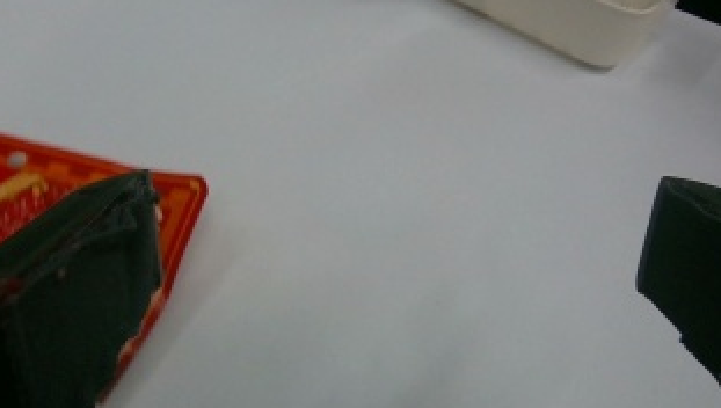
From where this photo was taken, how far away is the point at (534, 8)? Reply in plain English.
That's 36.6 cm.
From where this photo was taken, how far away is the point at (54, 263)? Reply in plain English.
That's 6.0 cm.
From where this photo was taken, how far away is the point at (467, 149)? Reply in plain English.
That's 28.6 cm.
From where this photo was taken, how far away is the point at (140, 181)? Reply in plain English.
That's 8.1 cm.
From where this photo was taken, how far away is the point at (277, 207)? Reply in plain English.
That's 23.7 cm.
